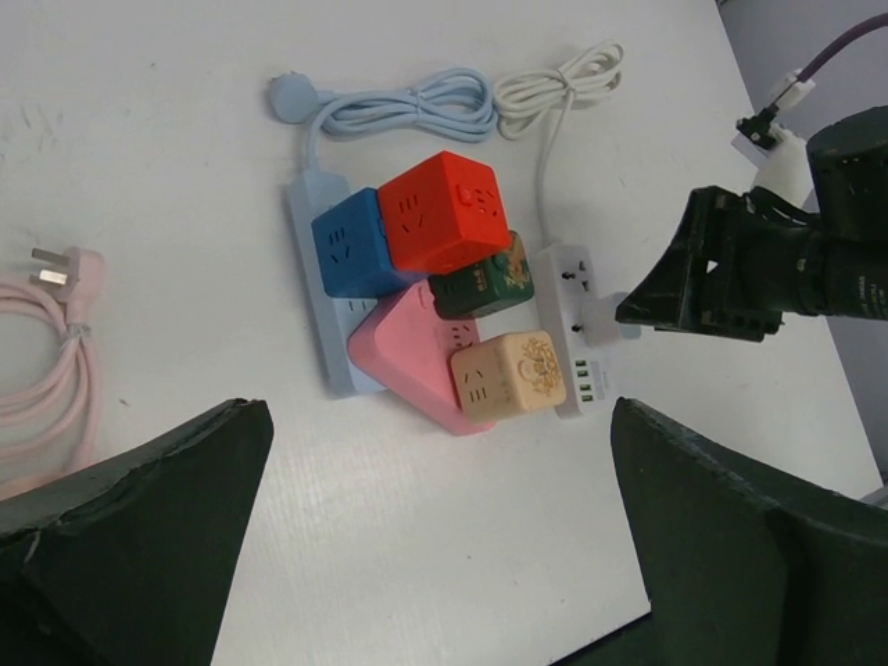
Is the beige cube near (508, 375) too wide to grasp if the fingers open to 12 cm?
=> Nope.
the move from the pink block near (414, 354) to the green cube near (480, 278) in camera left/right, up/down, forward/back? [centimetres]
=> 4.8 cm to the right / 5.5 cm up / 0.2 cm back.
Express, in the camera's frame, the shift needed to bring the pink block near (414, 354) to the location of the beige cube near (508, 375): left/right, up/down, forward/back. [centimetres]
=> 6.5 cm to the right / 1.3 cm down / 2.3 cm back.
